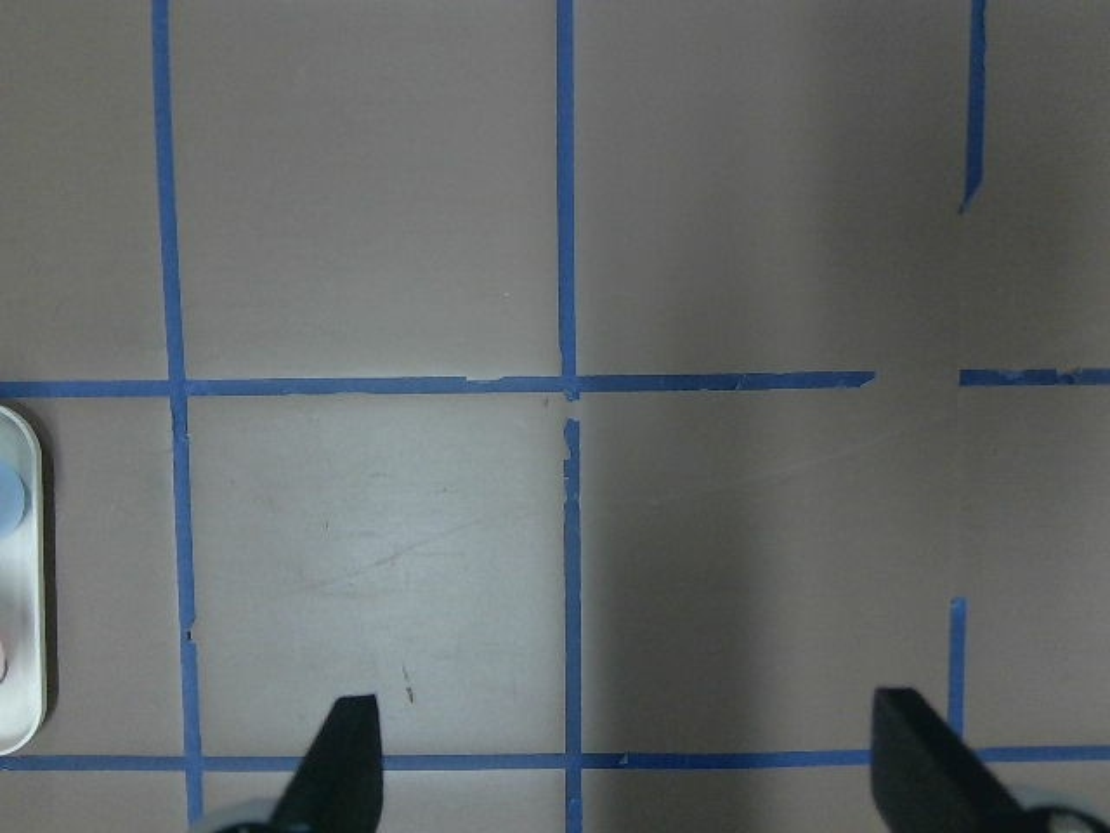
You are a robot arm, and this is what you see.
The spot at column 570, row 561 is 0.0 cm above the tabletop.
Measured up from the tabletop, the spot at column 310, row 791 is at 38.7 cm.
